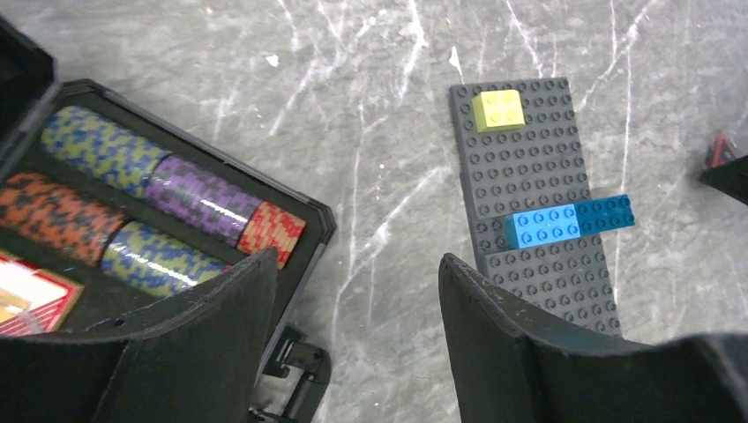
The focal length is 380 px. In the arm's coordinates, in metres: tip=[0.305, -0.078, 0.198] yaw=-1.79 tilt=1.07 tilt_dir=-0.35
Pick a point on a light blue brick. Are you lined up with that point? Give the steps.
Light blue brick: pixel (541, 226)
Going straight down, the gripper lands at: (317, 268)
Error right in the picture: about 0.199 m
Error up in the picture: about 0.039 m
Picture right, in the arm's axes = (cos(yaw), sin(yaw)) = (cos(-1.79), sin(-1.79)) = (-0.217, -0.976)
Picture up, in the arm's axes = (-sin(yaw), cos(yaw)) = (0.976, -0.217)
Move = error right * picture right + error up * picture up = 0.199 * (-0.217, -0.976) + 0.039 * (0.976, -0.217) = (-0.005, -0.203) m
New position = tip + move = (0.305, -0.078) + (-0.005, -0.203) = (0.300, -0.281) m
Distance to move = sqrt((-0.005)^2 + (-0.203)^2) = 0.203 m
Lined up (within 0.02 m)? 0.203 >= 0.02, so no
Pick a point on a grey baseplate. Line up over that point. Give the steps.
Grey baseplate: pixel (523, 174)
Going straight down, the gripper lands at: (317, 268)
Error right in the picture: about 0.188 m
Error up in the picture: about 0.090 m
Picture right, in the arm's axes = (cos(yaw), sin(yaw)) = (cos(-1.79), sin(-1.79)) = (-0.217, -0.976)
Picture up, in the arm's axes = (-sin(yaw), cos(yaw)) = (0.976, -0.217)
Move = error right * picture right + error up * picture up = 0.188 * (-0.217, -0.976) + 0.090 * (0.976, -0.217) = (0.047, -0.203) m
New position = tip + move = (0.305, -0.078) + (0.047, -0.203) = (0.352, -0.281) m
Distance to move = sqrt(0.047^2 + (-0.203)^2) = 0.208 m
Lined up before moving (within 0.02 m)? 0.208 >= 0.02, so no
